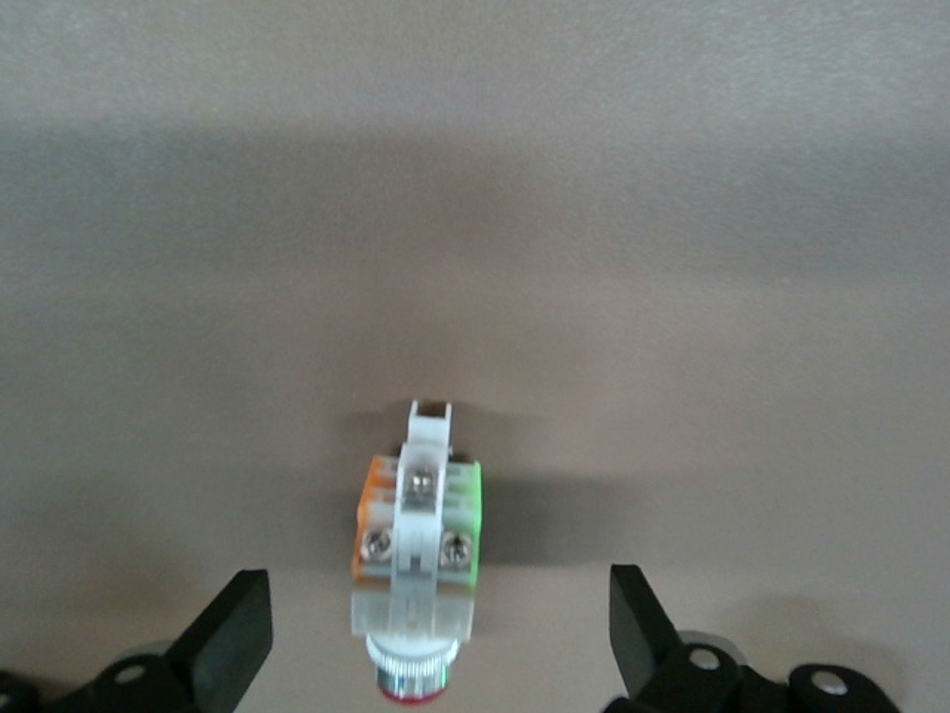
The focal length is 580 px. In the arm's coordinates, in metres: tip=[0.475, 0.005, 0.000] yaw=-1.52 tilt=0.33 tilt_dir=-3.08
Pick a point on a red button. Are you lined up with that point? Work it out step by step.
Red button: pixel (419, 565)
Spot straight below the gripper: (443, 580)
Offset right in the image ≈ -0.004 m
Offset up in the image ≈ 0.026 m
Image right, in the arm's axes = (cos(yaw), sin(yaw)) = (cos(-1.52), sin(-1.52)) = (0.051, -0.999)
Image up, in the arm's axes = (-sin(yaw), cos(yaw)) = (0.999, 0.051)
Move = offset right × image right + offset up × image up = -0.004 × (0.051, -0.999) + 0.026 × (0.999, 0.051) = (0.026, 0.005) m
Target = tip + move = (0.475, 0.005) + (0.026, 0.005) = (0.501, 0.010) m
Distance to move = √(0.026² + 0.005²) = 0.026 m
Lined up (within 0.02 m)? 0.026 ≥ 0.02, so no
